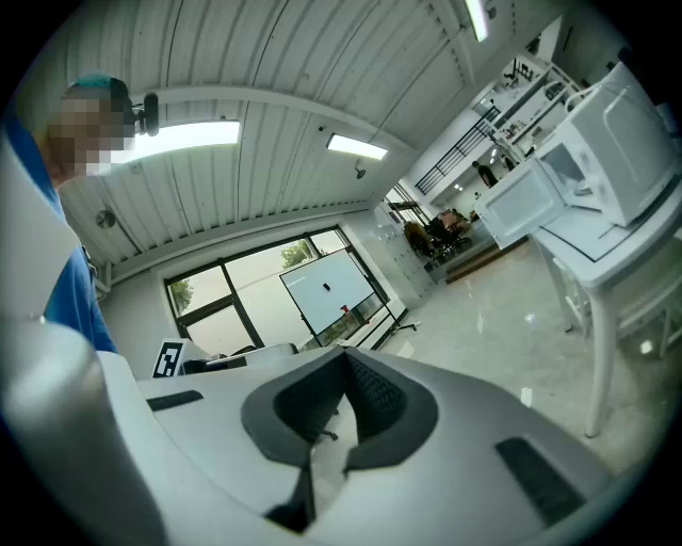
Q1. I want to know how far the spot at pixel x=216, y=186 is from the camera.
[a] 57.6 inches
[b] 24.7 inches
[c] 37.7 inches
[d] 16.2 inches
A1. a

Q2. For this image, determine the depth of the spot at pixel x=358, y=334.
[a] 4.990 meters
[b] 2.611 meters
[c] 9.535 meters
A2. b

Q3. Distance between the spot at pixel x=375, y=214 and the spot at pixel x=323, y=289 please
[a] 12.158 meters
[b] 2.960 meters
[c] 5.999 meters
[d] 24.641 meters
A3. b

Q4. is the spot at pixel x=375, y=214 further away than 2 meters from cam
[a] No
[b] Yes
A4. b

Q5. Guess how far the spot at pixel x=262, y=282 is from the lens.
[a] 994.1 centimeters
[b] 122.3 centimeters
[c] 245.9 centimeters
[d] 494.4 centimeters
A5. c

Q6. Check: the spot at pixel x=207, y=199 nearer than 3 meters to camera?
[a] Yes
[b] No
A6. a

